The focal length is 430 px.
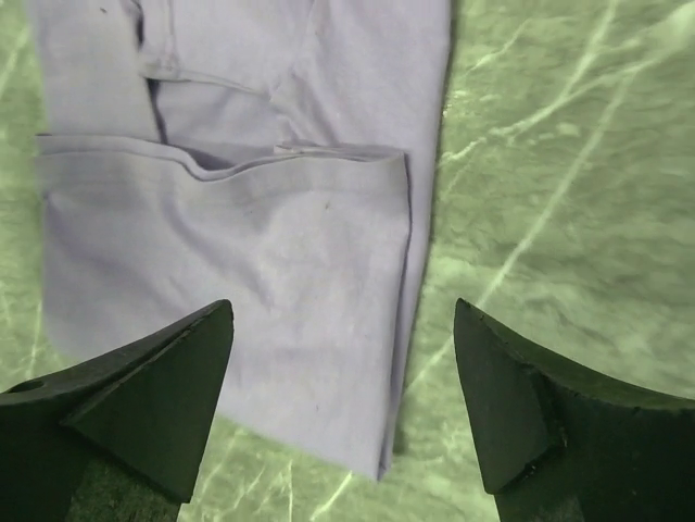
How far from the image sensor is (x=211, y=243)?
278 mm

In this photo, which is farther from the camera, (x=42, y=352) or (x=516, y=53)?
(x=42, y=352)

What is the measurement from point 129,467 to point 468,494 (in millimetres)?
228

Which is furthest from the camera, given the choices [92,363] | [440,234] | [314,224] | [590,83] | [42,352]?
[42,352]

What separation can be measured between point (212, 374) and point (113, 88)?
23.8 cm

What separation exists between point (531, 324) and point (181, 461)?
0.175 metres

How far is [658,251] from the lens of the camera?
0.191 metres

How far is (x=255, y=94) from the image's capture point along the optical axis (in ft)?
0.794

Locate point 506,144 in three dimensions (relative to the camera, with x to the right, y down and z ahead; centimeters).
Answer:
(7.2, -5.5, 20.3)

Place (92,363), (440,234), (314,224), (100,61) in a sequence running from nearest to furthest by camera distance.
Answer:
(92,363) → (440,234) → (314,224) → (100,61)

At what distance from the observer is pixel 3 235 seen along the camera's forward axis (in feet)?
1.157

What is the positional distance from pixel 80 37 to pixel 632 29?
316 mm

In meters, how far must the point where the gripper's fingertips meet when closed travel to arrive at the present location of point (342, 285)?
0.100

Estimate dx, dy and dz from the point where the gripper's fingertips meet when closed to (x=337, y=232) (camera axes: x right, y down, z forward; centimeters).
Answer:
(-0.6, -3.4, 9.5)

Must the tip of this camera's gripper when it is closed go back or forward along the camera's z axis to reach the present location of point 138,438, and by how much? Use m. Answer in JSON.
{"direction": "back", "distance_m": 0.064}

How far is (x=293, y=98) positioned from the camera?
23.4 centimetres

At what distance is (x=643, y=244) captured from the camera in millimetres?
192

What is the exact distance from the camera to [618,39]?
178mm

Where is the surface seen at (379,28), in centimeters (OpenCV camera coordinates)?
(1.2, -11.4, 21.0)

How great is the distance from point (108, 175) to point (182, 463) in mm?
253

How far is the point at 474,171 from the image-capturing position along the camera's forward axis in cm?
21.1

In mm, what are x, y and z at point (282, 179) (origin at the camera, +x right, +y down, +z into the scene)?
(-43, -46, 249)

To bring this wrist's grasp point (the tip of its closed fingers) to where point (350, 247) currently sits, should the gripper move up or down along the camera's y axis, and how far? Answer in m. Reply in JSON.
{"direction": "up", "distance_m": 0.025}

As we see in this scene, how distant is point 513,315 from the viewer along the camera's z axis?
22.1 cm

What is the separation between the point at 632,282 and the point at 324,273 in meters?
0.158

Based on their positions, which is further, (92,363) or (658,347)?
(658,347)

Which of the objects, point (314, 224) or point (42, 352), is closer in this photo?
point (314, 224)
